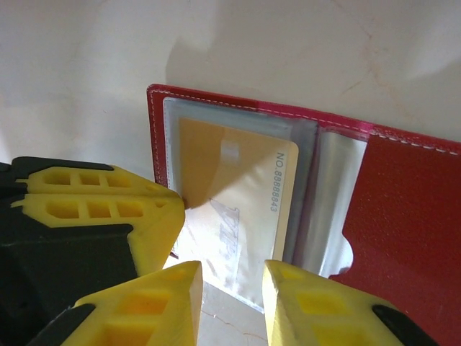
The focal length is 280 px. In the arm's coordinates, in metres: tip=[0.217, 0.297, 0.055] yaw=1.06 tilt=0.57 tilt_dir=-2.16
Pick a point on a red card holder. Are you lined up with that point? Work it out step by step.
Red card holder: pixel (402, 232)
Where the gripper would land: (272, 229)
Offset right in the picture ≈ 0.044 m
Offset up in the picture ≈ 0.013 m
Picture right, in the arm's axes = (cos(yaw), sin(yaw)) = (cos(1.06), sin(1.06)) = (0.489, 0.872)
Picture up, in the arm's axes = (-sin(yaw), cos(yaw)) = (-0.872, 0.489)
Move = offset right × picture right + offset up × picture up = 0.044 × (0.489, 0.872) + 0.013 × (-0.872, 0.489) = (0.010, 0.045) m
Goal = tip + move = (0.217, 0.297) + (0.010, 0.045) = (0.227, 0.342) m
Length of the move = √(0.010² + 0.045²) = 0.046 m
Lined up (within 0.02 m)? 0.046 ≥ 0.02, so no
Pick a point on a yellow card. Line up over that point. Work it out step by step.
Yellow card: pixel (238, 172)
Where the gripper would land: (272, 229)
Offset right in the picture ≈ -0.017 m
Offset up in the picture ≈ 0.022 m
Picture right, in the arm's axes = (cos(yaw), sin(yaw)) = (cos(1.06), sin(1.06)) = (0.489, 0.872)
Picture up, in the arm's axes = (-sin(yaw), cos(yaw)) = (-0.872, 0.489)
Move = offset right × picture right + offset up × picture up = -0.017 × (0.489, 0.872) + 0.022 × (-0.872, 0.489) = (-0.027, -0.004) m
Goal = tip + move = (0.217, 0.297) + (-0.027, -0.004) = (0.190, 0.293) m
Length of the move = √((-0.027)² + (-0.004)²) = 0.027 m
Lined up already (within 0.02 m)? 0.027 ≥ 0.02, so no
